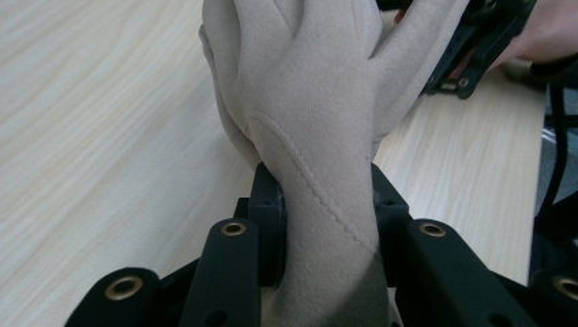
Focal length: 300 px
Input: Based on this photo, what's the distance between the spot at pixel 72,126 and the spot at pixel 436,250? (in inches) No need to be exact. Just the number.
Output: 9
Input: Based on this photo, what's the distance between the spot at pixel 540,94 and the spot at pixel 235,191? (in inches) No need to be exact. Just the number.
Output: 13
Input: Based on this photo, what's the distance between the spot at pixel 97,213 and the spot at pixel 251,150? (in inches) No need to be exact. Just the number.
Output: 5
